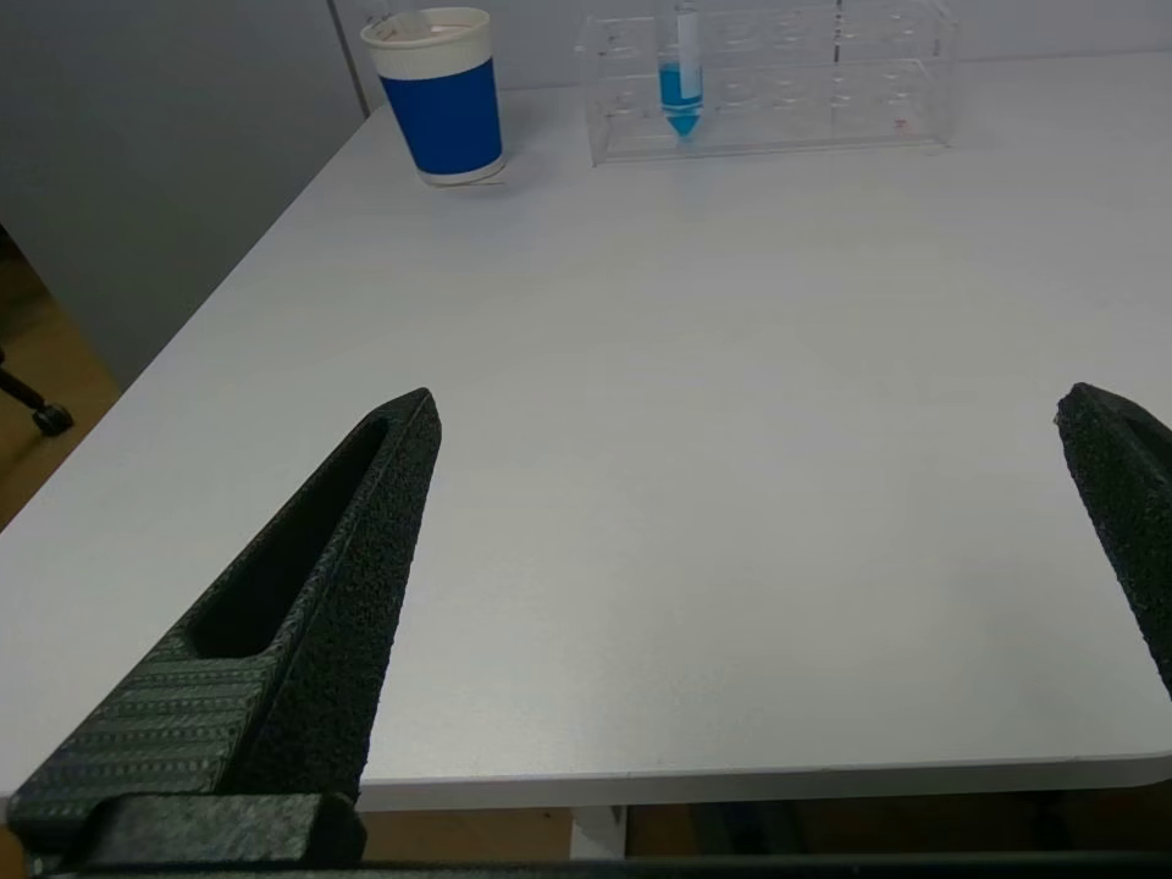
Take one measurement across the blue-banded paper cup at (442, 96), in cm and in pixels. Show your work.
True size: about 6.6 cm
Edges: (389, 102), (496, 91)
Size in pixels = sqrt((496 - 389)^2 + (102 - 91)^2) = 108 px
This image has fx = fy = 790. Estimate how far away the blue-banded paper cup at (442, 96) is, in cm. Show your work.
Distance from the camera = focal length * true size / size in pixels = 790 * 6.6 / 108 = 48.3 cm
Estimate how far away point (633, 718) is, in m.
0.225
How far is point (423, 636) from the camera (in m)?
0.251
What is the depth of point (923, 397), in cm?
32.1
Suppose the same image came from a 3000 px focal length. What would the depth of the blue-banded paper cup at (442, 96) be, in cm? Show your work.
Distance from the camera = focal length * true size / size in pixels = 3000 * 6.6 / 108 = 183.3 cm
